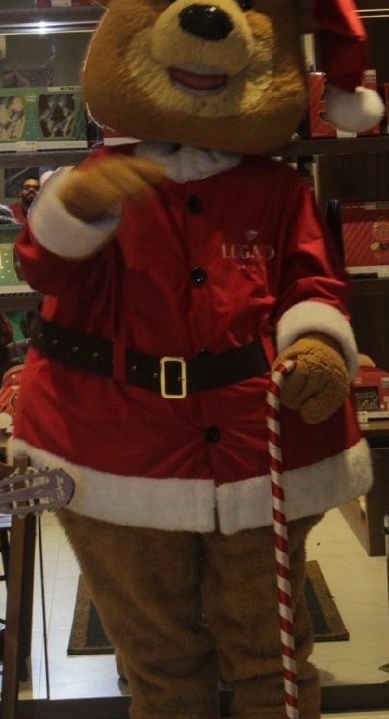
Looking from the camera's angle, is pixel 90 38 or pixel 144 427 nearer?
pixel 144 427

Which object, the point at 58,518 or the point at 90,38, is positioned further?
the point at 90,38

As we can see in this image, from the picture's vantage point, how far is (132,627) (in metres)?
2.74

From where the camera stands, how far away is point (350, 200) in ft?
11.4

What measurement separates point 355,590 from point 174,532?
0.78 meters

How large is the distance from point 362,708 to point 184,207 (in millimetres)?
1304

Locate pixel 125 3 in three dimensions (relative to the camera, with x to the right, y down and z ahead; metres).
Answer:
(-0.12, -0.60, 2.52)

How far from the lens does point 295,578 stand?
9.06 ft

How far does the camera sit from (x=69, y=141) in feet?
11.2

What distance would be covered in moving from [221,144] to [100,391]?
48 cm

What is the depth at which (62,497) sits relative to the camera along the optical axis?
101 inches

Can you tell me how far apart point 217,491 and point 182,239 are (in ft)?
1.43

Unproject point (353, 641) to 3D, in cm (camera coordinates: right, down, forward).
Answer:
(35, 61, 333)

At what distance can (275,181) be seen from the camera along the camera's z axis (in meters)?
2.64

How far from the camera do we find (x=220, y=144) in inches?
100

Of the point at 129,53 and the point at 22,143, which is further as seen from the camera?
the point at 22,143

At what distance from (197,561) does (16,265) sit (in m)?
1.01

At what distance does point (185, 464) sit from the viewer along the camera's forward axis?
2.59 metres

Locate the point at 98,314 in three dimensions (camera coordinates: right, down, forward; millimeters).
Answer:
(-169, -80, 2643)

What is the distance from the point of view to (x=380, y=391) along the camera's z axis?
3256 mm

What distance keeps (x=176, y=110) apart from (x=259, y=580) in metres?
0.85
